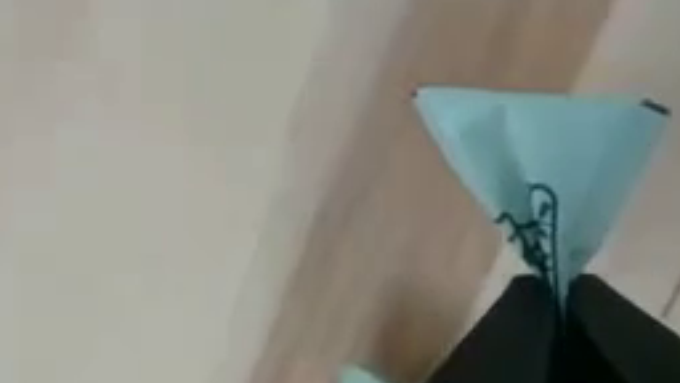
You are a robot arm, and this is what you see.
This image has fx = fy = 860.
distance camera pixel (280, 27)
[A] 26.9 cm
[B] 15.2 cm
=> B
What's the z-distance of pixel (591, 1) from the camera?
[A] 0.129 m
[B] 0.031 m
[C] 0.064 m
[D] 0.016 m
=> A
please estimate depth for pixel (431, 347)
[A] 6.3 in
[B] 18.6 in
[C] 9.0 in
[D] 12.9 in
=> A
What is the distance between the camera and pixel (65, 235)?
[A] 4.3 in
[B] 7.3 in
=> B
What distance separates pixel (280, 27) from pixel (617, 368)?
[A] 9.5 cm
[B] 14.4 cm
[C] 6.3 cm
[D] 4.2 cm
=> A
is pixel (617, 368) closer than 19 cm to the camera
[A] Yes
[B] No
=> A
